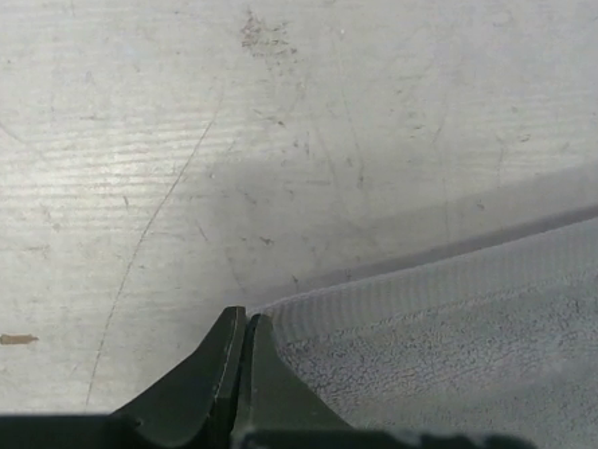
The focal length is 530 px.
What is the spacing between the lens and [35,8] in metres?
0.167

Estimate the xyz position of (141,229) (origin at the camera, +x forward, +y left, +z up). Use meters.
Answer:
(0.175, 0.053, -0.002)

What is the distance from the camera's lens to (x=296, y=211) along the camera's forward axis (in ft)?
0.597

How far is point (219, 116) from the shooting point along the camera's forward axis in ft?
0.580

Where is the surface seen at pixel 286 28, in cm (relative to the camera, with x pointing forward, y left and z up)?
(17.9, 0.4, 6.4)

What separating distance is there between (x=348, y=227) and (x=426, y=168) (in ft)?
0.111

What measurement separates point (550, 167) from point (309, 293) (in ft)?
0.325

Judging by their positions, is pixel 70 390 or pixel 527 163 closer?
pixel 70 390

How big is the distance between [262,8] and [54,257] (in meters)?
0.107

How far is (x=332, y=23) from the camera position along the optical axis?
18.1 centimetres

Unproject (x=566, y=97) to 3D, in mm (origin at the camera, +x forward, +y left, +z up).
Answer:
(194, -93, 44)

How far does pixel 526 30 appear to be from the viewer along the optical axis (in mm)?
191

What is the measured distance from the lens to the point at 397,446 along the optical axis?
0.032 metres

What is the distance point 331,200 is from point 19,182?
104mm

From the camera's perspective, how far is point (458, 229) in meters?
0.191

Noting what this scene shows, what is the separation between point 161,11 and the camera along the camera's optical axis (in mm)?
173

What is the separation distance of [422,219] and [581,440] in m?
0.098

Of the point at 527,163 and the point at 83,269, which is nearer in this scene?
the point at 83,269

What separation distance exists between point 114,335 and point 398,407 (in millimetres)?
99

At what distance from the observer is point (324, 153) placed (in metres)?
0.183
